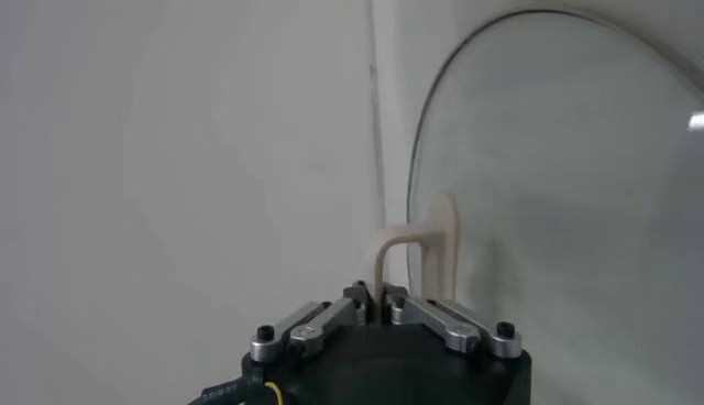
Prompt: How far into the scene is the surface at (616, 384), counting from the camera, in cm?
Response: about 13.4 centimetres

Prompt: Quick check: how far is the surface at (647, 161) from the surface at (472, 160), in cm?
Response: about 11.2 centimetres

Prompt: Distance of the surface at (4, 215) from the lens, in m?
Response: about 0.393 metres

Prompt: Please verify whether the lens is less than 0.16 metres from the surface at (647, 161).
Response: yes

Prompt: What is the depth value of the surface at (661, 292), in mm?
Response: about 113 millimetres

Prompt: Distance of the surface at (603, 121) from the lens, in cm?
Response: about 12.7 centimetres

